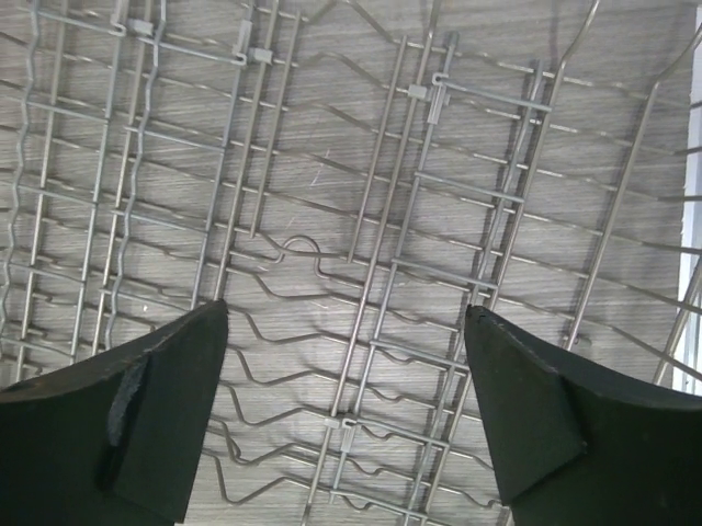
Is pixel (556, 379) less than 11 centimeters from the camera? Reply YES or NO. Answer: YES
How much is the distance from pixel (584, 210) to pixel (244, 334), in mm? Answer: Close to 248 millimeters.
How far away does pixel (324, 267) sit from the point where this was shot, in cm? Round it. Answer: I'd estimate 30 centimeters.
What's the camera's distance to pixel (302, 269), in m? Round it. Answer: 0.30 meters, roughly.
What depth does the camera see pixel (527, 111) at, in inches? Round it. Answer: Roughly 11 inches from the viewpoint.
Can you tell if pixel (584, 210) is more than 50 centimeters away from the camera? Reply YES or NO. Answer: NO
